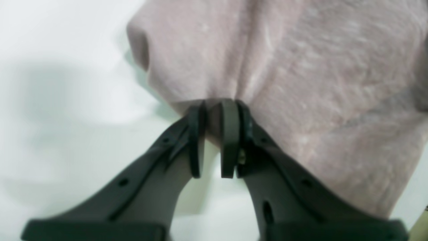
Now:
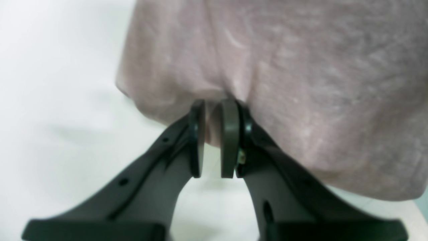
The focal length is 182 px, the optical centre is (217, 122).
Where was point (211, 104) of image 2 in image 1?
moved
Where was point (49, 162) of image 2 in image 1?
out of view
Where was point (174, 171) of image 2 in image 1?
on the gripper
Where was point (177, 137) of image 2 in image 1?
on the gripper
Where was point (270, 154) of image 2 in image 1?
on the gripper
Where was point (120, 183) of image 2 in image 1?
on the gripper
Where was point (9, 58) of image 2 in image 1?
out of view
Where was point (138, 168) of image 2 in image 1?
on the gripper
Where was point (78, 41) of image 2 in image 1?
out of view
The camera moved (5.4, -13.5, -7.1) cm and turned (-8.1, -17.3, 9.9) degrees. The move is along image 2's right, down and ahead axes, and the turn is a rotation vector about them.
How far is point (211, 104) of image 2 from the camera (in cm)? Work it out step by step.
In image 1: it moved, so can't triangulate
Depth by eye ~ 11.6 cm
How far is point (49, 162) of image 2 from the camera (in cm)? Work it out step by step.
In image 1: out of view, so can't triangulate
Depth by eye ~ 16.8 cm
